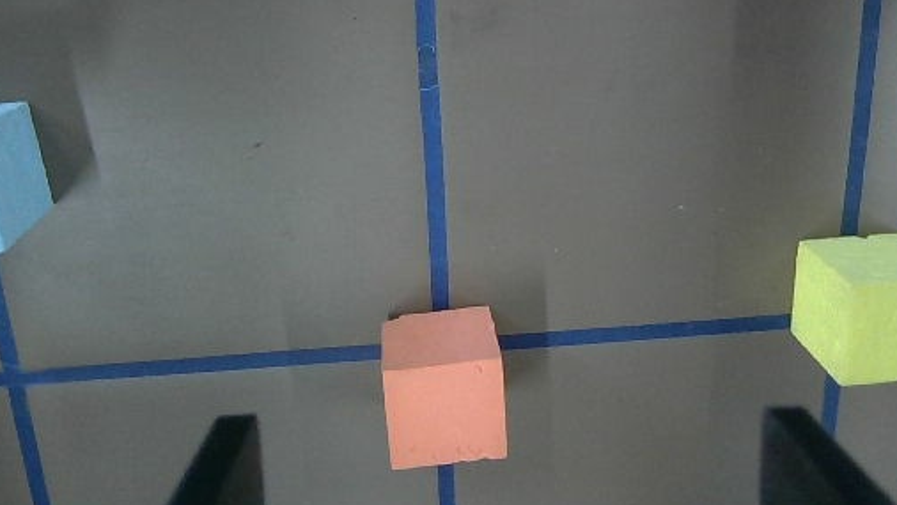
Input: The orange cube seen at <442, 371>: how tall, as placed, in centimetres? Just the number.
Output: 6.0
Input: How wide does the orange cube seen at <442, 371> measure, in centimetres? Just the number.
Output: 6.0
